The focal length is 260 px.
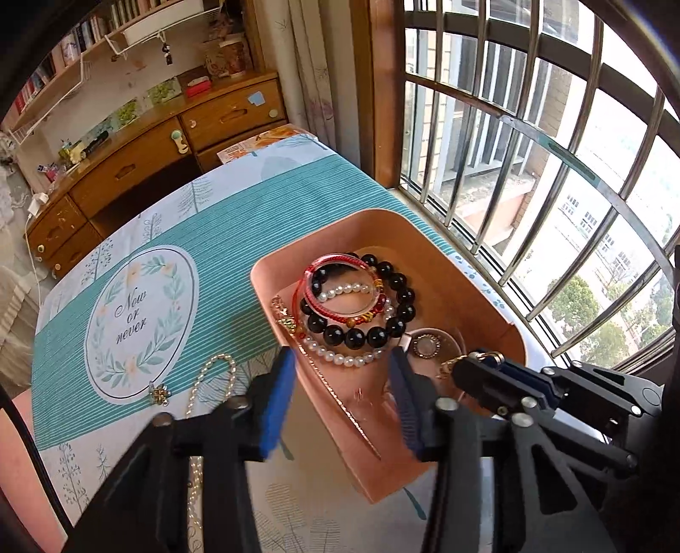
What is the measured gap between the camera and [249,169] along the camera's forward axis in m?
0.35

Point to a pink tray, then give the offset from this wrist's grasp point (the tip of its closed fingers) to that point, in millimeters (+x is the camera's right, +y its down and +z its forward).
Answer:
(453, 301), offset (88, -25, 55)

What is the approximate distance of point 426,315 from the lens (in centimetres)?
19.7

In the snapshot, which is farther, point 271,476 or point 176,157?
point 176,157

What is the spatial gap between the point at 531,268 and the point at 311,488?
677mm

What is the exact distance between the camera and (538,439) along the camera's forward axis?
52 mm

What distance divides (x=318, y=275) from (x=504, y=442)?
0.17 meters

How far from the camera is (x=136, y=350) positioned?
0.21 m

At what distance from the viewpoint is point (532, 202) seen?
1.34 m

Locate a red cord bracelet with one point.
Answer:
[340, 279]

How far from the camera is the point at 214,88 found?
2.001 feet

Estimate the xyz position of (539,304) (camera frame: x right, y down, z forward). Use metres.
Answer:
(0.459, 0.037, 0.465)

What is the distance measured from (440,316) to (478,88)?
499 millimetres

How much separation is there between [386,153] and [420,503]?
0.82 metres

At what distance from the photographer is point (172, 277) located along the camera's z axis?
25.2cm

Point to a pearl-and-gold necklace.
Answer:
(213, 374)

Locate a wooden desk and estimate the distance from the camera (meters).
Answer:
[140,162], 0.601 meters

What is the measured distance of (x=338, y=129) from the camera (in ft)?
2.69

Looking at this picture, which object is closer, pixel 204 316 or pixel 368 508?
pixel 368 508

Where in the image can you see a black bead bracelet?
(385, 328)

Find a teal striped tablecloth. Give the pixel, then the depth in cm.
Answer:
(238, 221), 28.7 cm

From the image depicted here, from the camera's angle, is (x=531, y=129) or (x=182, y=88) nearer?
(x=531, y=129)

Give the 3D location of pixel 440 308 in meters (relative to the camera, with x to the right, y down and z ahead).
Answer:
(0.081, 0.016, 0.198)
